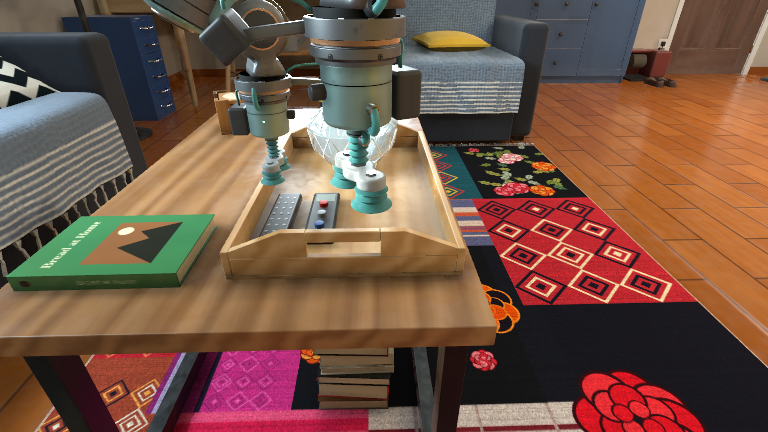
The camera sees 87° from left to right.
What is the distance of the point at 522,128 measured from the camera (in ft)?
7.462

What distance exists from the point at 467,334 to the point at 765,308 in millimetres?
1182

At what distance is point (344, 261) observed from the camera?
0.497 metres

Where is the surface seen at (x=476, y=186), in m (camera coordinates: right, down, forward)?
(0.411, -0.131, 1.787)

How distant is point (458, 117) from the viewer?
7.122ft

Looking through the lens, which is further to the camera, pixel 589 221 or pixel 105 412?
pixel 589 221

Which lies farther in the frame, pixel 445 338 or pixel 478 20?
pixel 478 20

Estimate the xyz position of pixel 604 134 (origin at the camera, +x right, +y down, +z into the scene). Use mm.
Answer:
(1339, -495, 2445)

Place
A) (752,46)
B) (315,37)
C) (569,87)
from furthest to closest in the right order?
(752,46) → (569,87) → (315,37)

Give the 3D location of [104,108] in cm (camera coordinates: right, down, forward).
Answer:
(-96.9, -37.3, 139.5)

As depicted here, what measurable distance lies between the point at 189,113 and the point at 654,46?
434.4 cm

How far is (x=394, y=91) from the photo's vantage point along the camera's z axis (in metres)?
0.298

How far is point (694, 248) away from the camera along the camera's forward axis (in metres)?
1.371

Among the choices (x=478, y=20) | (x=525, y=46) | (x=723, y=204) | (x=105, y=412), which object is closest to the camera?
(x=105, y=412)

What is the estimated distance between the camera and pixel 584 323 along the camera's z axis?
41.57 inches

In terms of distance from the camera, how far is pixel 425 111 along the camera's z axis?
6.857 ft

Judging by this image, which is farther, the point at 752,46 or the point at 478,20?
the point at 752,46

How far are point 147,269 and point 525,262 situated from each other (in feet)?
3.594

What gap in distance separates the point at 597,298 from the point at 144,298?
1118 mm

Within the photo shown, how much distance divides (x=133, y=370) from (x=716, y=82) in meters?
4.983

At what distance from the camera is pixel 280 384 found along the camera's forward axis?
892mm

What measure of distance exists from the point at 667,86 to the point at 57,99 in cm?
438.6

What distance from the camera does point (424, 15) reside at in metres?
2.471
